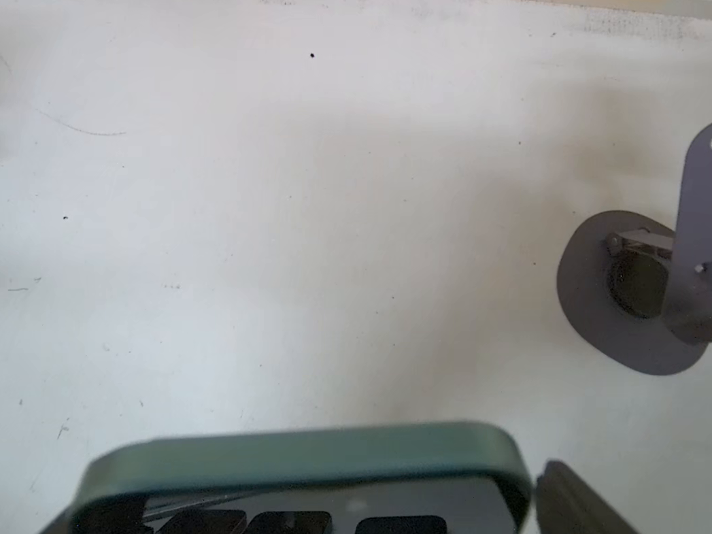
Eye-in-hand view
My fingers vs the grey-purple stand near column 643, row 279: how far apart, left to right? Roughly is fine.

Right 17 cm.

how far do the fingers have to go forward to get to the grey-purple stand near column 643, row 279
Roughly is fine.

15 cm.

